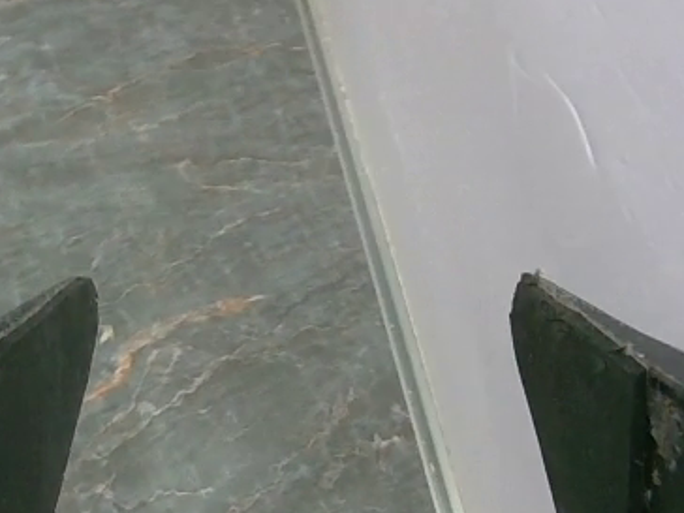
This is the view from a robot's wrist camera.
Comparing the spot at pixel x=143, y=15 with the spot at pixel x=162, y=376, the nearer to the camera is the spot at pixel x=162, y=376.
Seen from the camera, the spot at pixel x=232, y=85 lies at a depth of 20.9 in.
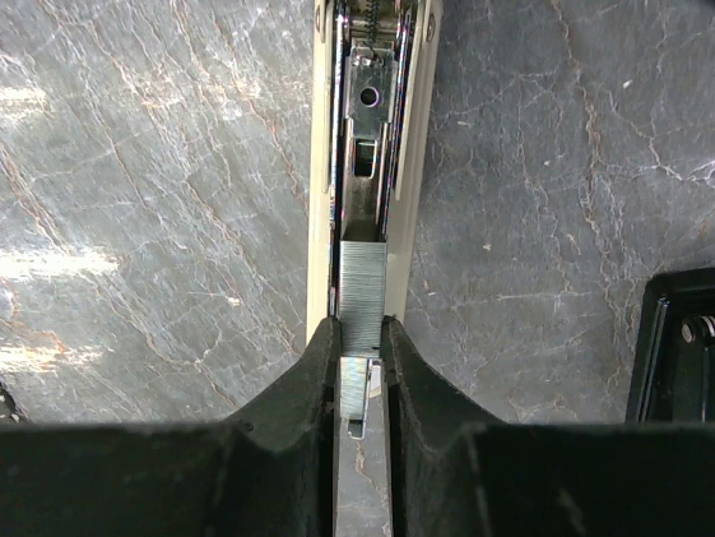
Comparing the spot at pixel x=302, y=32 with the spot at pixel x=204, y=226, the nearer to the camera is the spot at pixel x=302, y=32.
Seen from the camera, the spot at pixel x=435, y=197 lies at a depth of 6.3 in.
